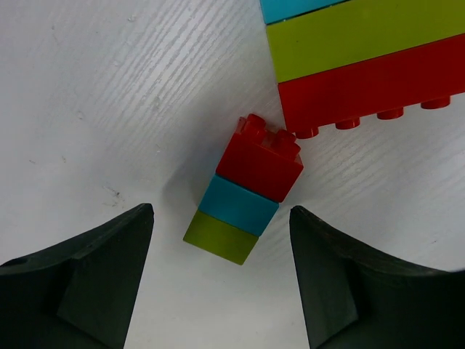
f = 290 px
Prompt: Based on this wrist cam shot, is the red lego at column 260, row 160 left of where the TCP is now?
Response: Nope.

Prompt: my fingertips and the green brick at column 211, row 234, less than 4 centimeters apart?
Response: Yep.

